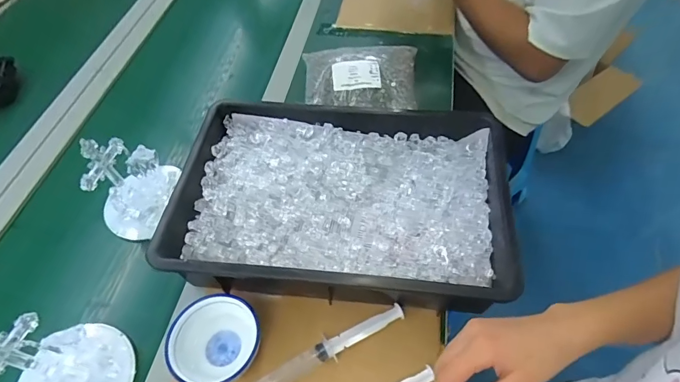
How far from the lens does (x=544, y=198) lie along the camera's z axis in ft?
4.563

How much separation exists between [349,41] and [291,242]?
53.6 centimetres

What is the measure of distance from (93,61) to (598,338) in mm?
1066

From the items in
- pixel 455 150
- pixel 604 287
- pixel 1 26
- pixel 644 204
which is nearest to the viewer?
pixel 455 150

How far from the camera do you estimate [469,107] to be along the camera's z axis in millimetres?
947

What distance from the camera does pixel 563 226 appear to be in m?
1.366

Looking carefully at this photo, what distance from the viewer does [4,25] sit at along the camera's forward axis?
3.211 ft

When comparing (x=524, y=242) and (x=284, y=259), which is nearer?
(x=284, y=259)

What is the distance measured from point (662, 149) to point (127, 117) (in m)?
1.913

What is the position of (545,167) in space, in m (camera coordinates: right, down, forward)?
(0.739, -0.083, 1.417)

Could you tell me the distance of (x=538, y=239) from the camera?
51.35 inches

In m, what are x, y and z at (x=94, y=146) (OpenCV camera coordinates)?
(-0.328, -0.059, 0.547)

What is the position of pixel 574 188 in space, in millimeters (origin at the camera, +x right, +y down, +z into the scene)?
(844, -10, 1417)

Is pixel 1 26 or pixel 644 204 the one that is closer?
pixel 1 26

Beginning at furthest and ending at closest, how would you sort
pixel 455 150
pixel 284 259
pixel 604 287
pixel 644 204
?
pixel 644 204, pixel 604 287, pixel 455 150, pixel 284 259

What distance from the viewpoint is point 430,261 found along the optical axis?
1.587 feet

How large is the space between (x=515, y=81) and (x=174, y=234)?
73.8 cm

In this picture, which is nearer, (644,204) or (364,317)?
(364,317)

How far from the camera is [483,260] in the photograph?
0.477 m

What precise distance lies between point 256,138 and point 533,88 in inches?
23.97

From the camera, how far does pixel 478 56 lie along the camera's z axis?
0.876 m

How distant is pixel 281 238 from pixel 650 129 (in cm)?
158.7

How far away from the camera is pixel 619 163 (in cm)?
144.1
